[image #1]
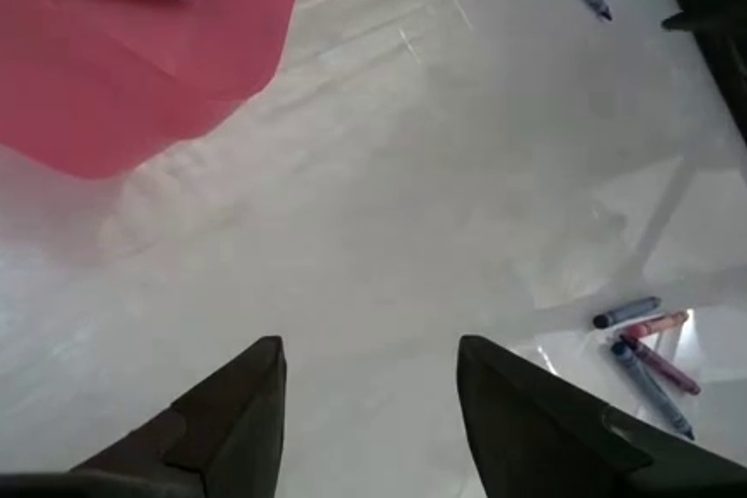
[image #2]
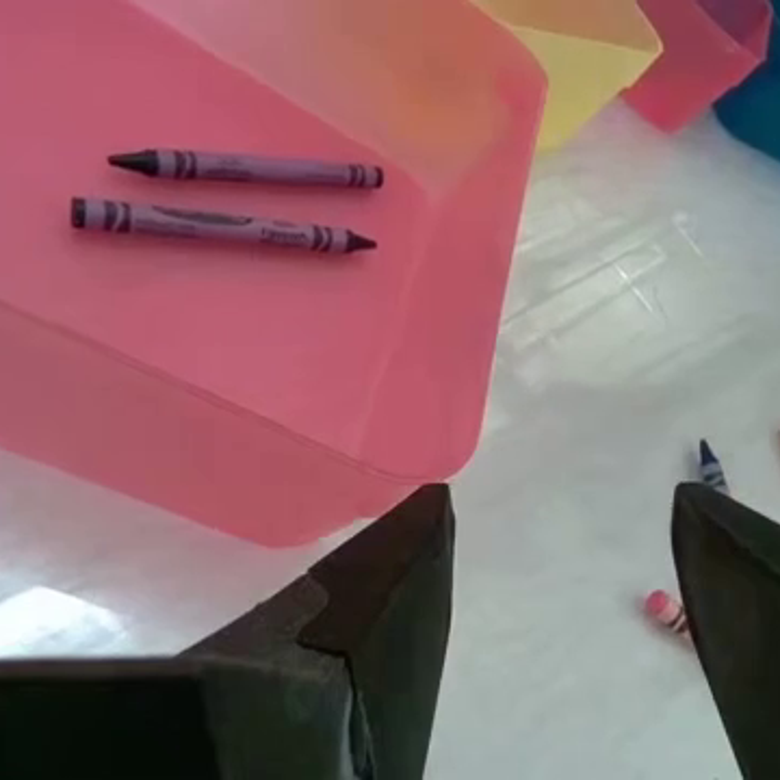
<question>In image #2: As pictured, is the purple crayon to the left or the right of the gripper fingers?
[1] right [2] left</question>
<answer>[2]</answer>
